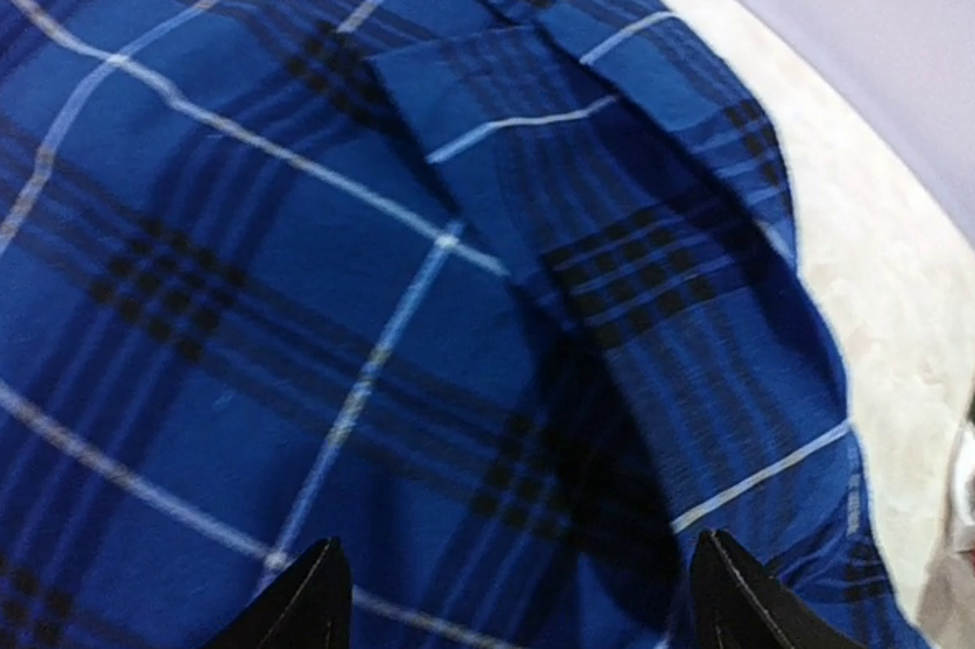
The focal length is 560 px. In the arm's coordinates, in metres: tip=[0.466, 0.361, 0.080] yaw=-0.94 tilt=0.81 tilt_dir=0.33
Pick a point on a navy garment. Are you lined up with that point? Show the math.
Navy garment: at (389, 224)
Where the gripper would land if it went straight down: (458, 534)
Gap right in the image ≈ -0.024 m
Gap up in the image ≈ 0.083 m
Image right, in the arm's axes = (cos(yaw), sin(yaw)) = (cos(-0.94), sin(-0.94)) = (0.590, -0.808)
Image up, in the arm's axes = (-sin(yaw), cos(yaw)) = (0.808, 0.590)
Move = gap right × image right + gap up × image up = -0.024 × (0.590, -0.808) + 0.083 × (0.808, 0.590) = (0.053, 0.068) m
Goal = tip + move = (0.466, 0.361) + (0.053, 0.068) = (0.519, 0.429) m
Distance to move = √(0.053² + 0.068²) = 0.086 m
Lined up (within 0.02 m)? 0.086 ≥ 0.02, so no
